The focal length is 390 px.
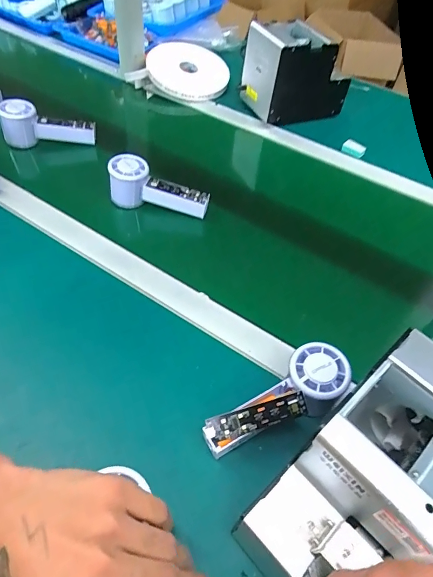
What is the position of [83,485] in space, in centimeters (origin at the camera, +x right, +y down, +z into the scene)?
(-8.8, 13.0, 25.7)

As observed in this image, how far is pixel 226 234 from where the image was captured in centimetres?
61.5

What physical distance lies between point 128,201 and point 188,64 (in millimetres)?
470

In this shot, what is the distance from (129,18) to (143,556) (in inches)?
37.56

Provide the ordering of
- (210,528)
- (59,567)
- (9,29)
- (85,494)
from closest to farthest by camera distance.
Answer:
(59,567) < (85,494) < (210,528) < (9,29)

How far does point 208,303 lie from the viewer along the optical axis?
478 mm

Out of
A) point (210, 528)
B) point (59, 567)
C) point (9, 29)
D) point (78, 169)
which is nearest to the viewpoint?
point (59, 567)

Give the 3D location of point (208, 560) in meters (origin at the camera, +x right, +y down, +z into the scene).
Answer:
(-0.007, 0.228, 0.326)

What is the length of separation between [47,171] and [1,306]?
364 millimetres

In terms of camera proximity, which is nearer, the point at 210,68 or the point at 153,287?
the point at 153,287

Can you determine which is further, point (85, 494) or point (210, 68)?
point (210, 68)

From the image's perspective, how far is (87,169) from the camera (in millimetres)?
746

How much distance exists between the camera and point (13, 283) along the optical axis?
1.619 feet

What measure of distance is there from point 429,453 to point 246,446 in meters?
0.169

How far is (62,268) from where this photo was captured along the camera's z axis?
1.650 feet

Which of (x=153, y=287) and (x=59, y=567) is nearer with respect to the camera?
(x=59, y=567)

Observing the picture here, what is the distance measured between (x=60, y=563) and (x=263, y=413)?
186mm

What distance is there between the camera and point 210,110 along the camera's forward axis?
0.831m

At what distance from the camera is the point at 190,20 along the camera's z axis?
1026 millimetres

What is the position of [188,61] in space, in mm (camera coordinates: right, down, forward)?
(-63, -516, 882)

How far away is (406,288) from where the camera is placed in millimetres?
533

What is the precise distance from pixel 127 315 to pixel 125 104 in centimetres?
65.7

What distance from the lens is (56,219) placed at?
560 millimetres
